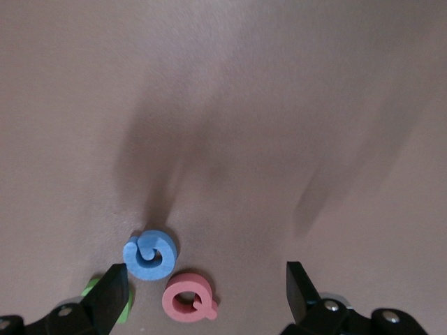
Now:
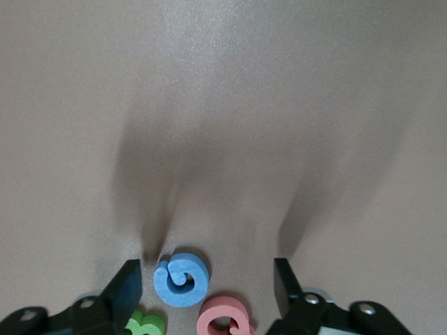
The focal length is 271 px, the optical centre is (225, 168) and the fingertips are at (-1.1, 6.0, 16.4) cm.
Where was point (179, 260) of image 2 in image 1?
[149, 237]
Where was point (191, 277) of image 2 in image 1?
[160, 253]
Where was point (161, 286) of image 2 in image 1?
[130, 260]
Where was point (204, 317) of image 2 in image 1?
[169, 291]
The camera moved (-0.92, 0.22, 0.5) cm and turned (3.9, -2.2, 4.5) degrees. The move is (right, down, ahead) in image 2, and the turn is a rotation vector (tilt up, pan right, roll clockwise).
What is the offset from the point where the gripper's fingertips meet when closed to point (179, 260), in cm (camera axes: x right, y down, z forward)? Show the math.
In image 1: (149, 237)
Lens distortion: small
Corrected for the turn = (149, 237) rotated by (-3.9, 2.2, -4.5) degrees = (165, 262)
Parallax in x = 165 − 179 = -14 px
Pixels from centre = 165 − 225 = -60 px
Depth = (focal length × move right − pixels from centre × move ahead) / parallax = (271 × (-0.92) − (-60) × 0.5) / (-14) = (-249.32 − (-30)) / (-14) = -219.32 / (-14) = 15.7 cm
Right of the camera = (x − centre x) × depth / focal length = (179 − 225) × 15.7 / 271 = -2.7 cm
Down from the camera = (y − centre y) × depth / focal length = (260 − 168) × 15.7 / 271 = 5.3 cm
From the fingertips = (right, down, depth) − fingertips = (-2.7, 5.3, 15.7) − (-1.1, 6.0, 16.4) = (-1.6, -0.7, -0.7) cm
Is that point where the fingertips would close? yes
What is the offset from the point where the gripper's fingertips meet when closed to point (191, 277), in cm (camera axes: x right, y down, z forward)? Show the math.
In image 1: (160, 253)
Lens distortion: small
Corrected for the turn = (160, 253) rotated by (-3.9, 2.2, -4.5) degrees = (177, 278)
Parallax in x = 177 − 191 = -14 px
Pixels from centre = 177 − 225 = -48 px
Depth = (focal length × move right − pixels from centre × move ahead) / parallax = (271 × (-0.92) − (-48) × 0.5) / (-14) = (-249.32 − (-24)) / (-14) = -225.32 / (-14) = 16.1 cm
Right of the camera = (x − centre x) × depth / focal length = (191 − 225) × 16.1 / 271 = -2.0 cm
Down from the camera = (y − centre y) × depth / focal length = (277 − 168) × 16.1 / 271 = 6.5 cm
From the fingertips = (right, down, depth) − fingertips = (-2.0, 6.5, 16.1) − (-1.1, 6.0, 16.4) = (-0.9, 0.5, -0.3) cm
Is that point where the fingertips would close? yes
